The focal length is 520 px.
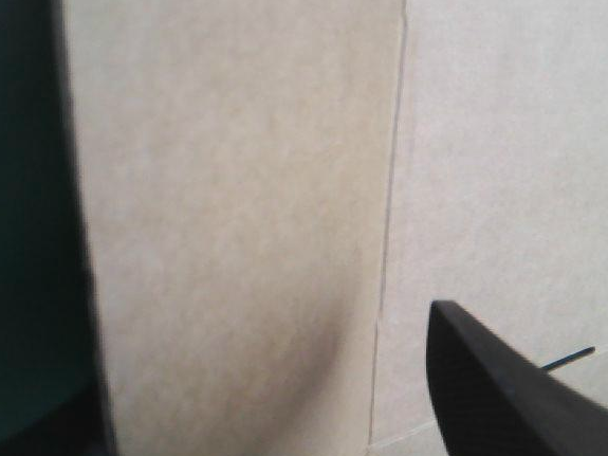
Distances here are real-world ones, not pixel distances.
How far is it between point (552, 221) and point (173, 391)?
6.59 inches

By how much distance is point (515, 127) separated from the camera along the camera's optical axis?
173mm

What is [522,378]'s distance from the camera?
0.084m

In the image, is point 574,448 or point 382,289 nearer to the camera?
point 574,448

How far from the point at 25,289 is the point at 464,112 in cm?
12.9

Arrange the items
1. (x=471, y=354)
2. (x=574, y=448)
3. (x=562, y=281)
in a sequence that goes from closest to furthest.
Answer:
(x=574, y=448) < (x=471, y=354) < (x=562, y=281)

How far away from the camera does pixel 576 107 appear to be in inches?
7.22

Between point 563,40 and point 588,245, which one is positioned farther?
point 588,245

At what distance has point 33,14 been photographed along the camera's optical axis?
0.322ft

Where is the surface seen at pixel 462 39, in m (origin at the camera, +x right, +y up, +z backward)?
(0.046, 0.055, -0.151)

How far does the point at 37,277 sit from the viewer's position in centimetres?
11.5

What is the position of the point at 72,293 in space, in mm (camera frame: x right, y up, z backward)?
(-52, -15, -120)

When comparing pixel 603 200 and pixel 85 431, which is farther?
pixel 603 200

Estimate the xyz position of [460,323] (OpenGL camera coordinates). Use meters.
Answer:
(0.031, -0.019, -0.103)

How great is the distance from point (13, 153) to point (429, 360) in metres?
0.097

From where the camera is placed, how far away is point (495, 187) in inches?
7.00

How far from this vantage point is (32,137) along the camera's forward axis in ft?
0.345

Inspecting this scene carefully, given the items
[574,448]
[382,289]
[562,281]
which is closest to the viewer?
[574,448]

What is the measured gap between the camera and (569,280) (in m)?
0.217

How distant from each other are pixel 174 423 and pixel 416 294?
0.115 metres

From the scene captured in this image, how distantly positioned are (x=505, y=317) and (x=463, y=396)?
0.119 meters

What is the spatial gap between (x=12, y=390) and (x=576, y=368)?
0.228 m

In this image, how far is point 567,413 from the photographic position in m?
0.074
